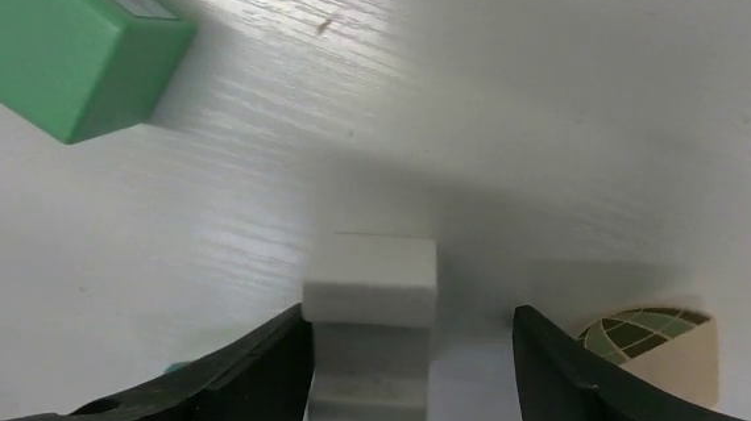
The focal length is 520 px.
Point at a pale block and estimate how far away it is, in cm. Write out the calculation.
Location: (370, 284)
Edge pixels: (305, 276), (436, 284)
Apparent size = sqrt((436 - 305)^2 + (284 - 276)^2) = 131 px
Real size ≈ 3.0 cm
Depth = focal length * real size / apparent size = 520 * 3.0 / 131 = 11.9 cm
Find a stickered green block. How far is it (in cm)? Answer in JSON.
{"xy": [82, 50], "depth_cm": 9.5}
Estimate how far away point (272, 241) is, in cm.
14.2
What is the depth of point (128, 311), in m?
0.152
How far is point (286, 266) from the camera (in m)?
0.145
